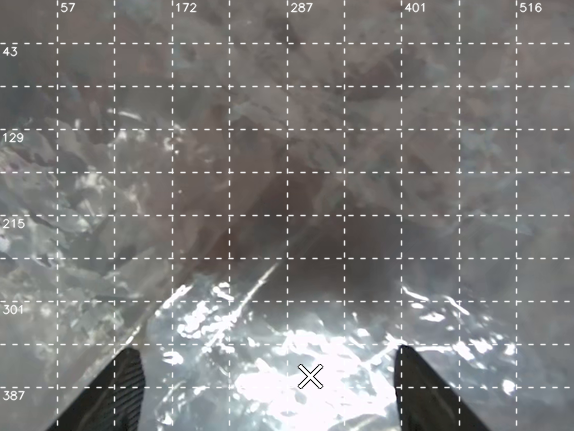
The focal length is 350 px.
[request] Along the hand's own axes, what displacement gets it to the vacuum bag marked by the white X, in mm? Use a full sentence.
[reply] Relative to the jaws and in their own frame, the vacuum bag marked by the white X is 13 mm right, 16 mm down and 7 mm forward.
